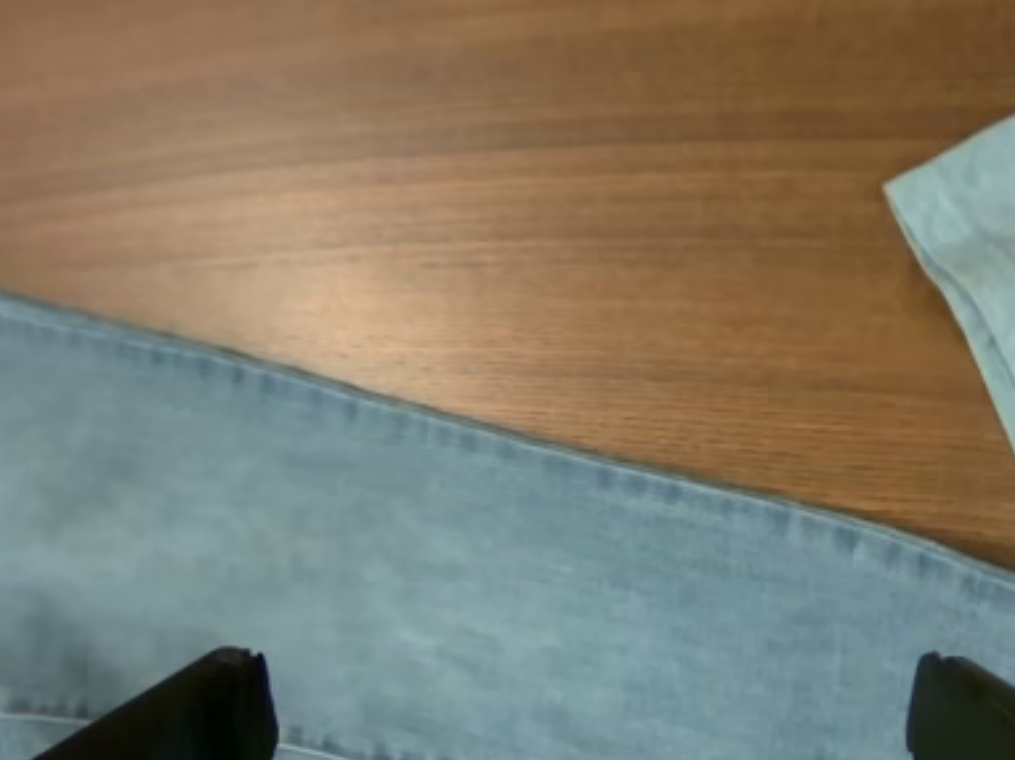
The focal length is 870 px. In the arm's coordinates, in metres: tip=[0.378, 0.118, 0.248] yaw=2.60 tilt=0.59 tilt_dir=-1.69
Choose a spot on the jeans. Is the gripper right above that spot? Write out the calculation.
Jeans: pixel (593, 647)
Where the gripper would land: (763, 533)
Error right in the picture ≈ -0.070 m
Error up in the picture ≈ -0.049 m
Picture right, in the arm's axes = (cos(yaw), sin(yaw)) = (cos(2.60), sin(2.60)) = (-0.857, 0.516)
Picture up, in the arm's axes = (-sin(yaw), cos(yaw)) = (-0.516, -0.857)
Move = error right × picture right + error up × picture up = -0.070 × (-0.857, 0.516) + (-0.049) × (-0.516, -0.857) = (0.085, 0.006) m
New position = tip + move = (0.378, 0.118) + (0.085, 0.006) = (0.463, 0.124) m
Length of the move = √(0.085² + 0.006²) = 0.085 m
Lined up (within 0.02 m)? 0.085 ≥ 0.02, so no
